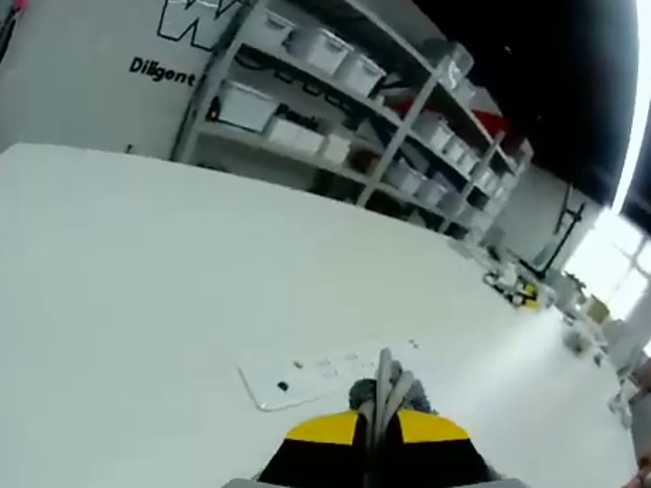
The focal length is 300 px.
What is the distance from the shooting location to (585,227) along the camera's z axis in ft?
13.69

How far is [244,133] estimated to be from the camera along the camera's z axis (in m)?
1.80

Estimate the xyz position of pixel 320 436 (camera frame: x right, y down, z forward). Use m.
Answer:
(-0.003, 0.059, 0.079)

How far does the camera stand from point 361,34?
2.01 meters

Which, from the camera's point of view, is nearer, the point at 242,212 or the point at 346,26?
the point at 242,212

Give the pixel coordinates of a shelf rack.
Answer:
[381,122]

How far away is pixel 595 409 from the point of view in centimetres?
44.0

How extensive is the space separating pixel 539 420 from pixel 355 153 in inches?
115.89

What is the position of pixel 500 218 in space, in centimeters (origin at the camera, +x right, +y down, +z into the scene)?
(348.4, -59.8, 532.5)

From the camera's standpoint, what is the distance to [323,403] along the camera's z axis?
24.7 cm

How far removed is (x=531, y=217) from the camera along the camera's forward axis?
4869 mm

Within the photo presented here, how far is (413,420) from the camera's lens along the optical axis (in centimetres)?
8.3

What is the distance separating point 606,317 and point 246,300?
4.35 metres

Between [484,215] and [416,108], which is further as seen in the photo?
[484,215]

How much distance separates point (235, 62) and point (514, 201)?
18.139 ft

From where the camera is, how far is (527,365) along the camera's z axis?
506 millimetres

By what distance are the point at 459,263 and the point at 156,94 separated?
2.23m

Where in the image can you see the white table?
(96, 279)

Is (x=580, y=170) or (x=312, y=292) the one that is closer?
(x=312, y=292)
